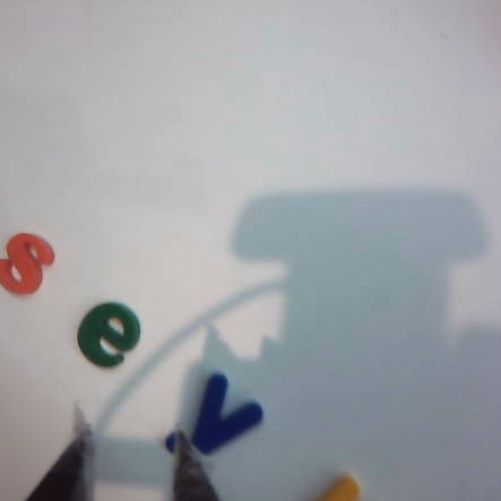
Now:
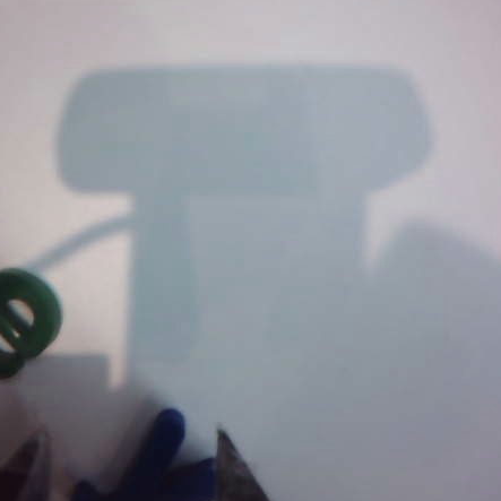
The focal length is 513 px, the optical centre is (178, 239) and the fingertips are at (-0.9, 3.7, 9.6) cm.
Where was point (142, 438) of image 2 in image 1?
[203, 396]
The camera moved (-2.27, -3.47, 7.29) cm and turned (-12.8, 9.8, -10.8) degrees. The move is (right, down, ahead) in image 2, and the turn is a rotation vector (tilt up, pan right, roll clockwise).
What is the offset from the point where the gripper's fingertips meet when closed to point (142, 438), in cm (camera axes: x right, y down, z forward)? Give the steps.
In image 1: (203, 396)
Lens distortion: small
Corrected for the turn = (203, 396) rotated by (12.8, -9.8, 10.8) degrees = (97, 272)
Shift in y = 272 - 438 = -166 px
Pixels from centre = 272 - 239 = 33 px
Depth = (focal length * move down - pixels from centre * move ahead) / shift = (513 * (-3.47) - 33 * 7.29) / (-166) = (-1780.11 - 240.57) / (-166) = -2020.68 / (-166) = 12.2 cm
Right of the camera = (x - centre x) * depth / focal length = (142 - 178) * 12.2 / 513 = -0.9 cm
Down from the camera = (y - centre y) * depth / focal length = (438 - 239) * 12.2 / 513 = 4.7 cm
From the fingertips = (right, down, depth) - fingertips = (-0.9, 4.7, 12.2) - (-0.9, 3.7, 9.6) = (0.0, 1.0, 2.6) cm
If I closed now, would that point be between the fingertips? no
